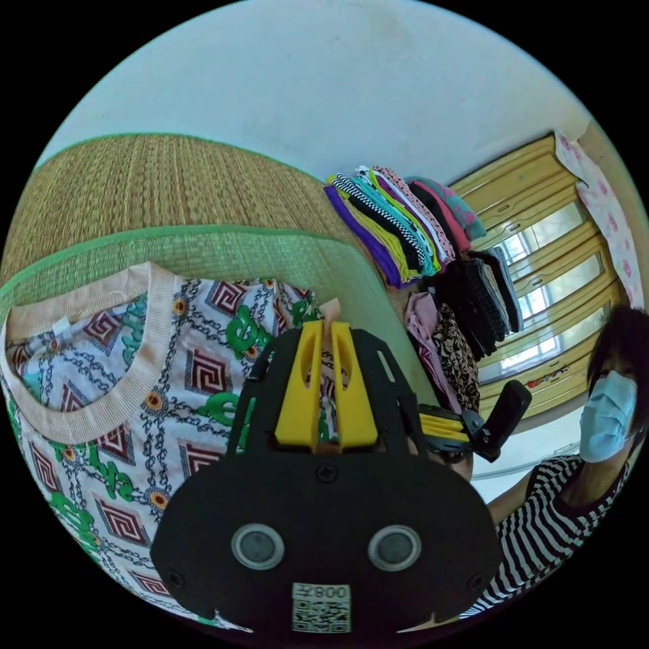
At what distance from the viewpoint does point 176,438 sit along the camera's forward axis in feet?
0.397

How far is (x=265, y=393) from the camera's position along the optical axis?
2.98 inches

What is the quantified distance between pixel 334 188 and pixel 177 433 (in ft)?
2.370

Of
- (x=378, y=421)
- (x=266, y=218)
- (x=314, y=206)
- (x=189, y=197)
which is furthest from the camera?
(x=314, y=206)

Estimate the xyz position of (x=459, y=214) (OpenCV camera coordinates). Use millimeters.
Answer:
(670, -600, 725)

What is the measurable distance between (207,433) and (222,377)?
5.9 centimetres

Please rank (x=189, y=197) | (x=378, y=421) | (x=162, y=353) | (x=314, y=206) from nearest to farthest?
(x=378, y=421), (x=162, y=353), (x=189, y=197), (x=314, y=206)

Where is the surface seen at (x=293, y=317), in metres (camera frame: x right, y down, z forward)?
(-0.052, -0.021, 0.276)

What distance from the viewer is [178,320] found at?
6.14 inches

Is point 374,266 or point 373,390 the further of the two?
point 374,266

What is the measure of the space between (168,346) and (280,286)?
0.563ft

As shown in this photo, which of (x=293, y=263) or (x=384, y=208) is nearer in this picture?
(x=293, y=263)

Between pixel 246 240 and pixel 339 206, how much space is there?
43.2cm

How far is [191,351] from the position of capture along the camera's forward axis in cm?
16.2

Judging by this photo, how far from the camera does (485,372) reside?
51.70 inches

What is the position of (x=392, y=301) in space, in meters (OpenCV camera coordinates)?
(0.208, -0.100, 0.592)

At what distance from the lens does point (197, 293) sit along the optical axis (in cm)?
17.2

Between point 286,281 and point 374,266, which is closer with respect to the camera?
point 286,281

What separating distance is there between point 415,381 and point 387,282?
0.315m

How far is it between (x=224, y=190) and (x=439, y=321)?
2.750ft

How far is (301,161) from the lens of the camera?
1.582 ft

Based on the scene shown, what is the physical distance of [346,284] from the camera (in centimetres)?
41.1

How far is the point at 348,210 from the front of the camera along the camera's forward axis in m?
0.547
